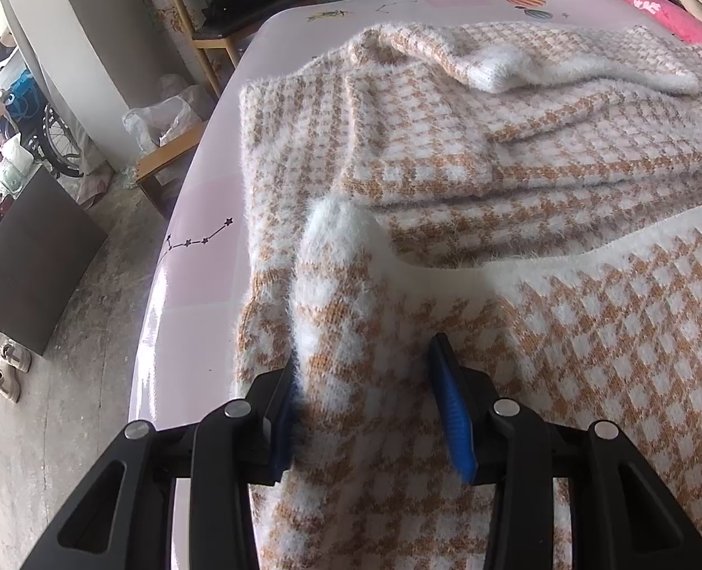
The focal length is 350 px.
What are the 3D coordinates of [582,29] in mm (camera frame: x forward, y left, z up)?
(170, -182, 201)

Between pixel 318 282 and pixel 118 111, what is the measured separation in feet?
4.870

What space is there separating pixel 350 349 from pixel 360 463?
0.116 feet

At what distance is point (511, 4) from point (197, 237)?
1.613 feet

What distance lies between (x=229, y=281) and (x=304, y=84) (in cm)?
14.2

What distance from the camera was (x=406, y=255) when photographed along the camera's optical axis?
0.135 metres

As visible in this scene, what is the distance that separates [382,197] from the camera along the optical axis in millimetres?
139

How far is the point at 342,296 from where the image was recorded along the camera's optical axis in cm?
9.7

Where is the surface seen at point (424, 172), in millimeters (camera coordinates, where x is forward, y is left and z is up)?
(136, -30, 46)

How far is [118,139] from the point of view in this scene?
44.40 inches

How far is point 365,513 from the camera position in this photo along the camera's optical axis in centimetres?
9.0

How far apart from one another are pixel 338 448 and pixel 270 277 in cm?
6.7

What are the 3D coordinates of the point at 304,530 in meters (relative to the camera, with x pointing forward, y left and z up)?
(0.081, 0.015, -0.072)

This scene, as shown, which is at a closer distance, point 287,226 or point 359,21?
point 287,226

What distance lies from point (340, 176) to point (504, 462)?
0.413 ft

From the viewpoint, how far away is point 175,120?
104.2 centimetres

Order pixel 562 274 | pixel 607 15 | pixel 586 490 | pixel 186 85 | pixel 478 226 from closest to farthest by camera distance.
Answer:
pixel 586 490
pixel 562 274
pixel 478 226
pixel 607 15
pixel 186 85

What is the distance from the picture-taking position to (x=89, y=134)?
108.0 centimetres

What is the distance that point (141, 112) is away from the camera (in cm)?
99.5

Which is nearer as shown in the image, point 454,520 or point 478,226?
point 454,520

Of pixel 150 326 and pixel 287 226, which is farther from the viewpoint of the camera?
pixel 150 326

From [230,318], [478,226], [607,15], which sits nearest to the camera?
[478,226]

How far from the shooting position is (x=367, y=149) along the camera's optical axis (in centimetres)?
15.4
